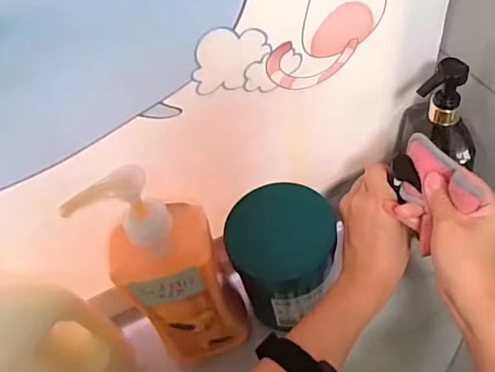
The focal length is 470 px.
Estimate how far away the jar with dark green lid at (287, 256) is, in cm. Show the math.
Opposite edges: (283, 182), (282, 331)
True span ≈ 16.0 cm
Apparent span = √((283 − 282)² + (331 − 182)²) = 149 px
Distance = focal length × true span / apparent span = 470 × 16.0 / 149 = 50.5 cm
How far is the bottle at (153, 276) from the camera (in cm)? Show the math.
Opposite edges: (104, 177), (235, 348)
True span ≈ 19.4 cm
Apparent span = √((235 − 104)² + (348 − 177)²) = 215 px
Distance = focal length × true span / apparent span = 470 × 19.4 / 215 = 42.4 cm
